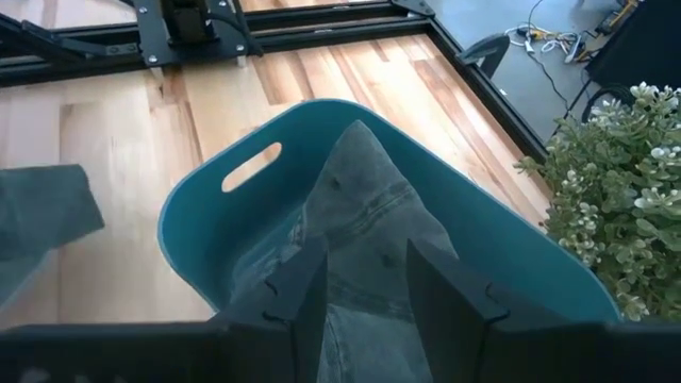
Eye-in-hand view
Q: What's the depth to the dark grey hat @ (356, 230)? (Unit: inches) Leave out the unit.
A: 9.2
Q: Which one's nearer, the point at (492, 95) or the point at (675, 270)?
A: point at (675, 270)
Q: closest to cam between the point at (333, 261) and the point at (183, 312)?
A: point at (333, 261)
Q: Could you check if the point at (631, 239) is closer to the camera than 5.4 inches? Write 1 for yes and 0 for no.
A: 0
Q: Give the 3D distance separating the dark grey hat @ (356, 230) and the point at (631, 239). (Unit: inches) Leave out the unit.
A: 6.8
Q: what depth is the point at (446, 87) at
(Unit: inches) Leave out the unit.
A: 19.9
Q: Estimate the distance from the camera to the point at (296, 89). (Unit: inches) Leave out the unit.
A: 18.0
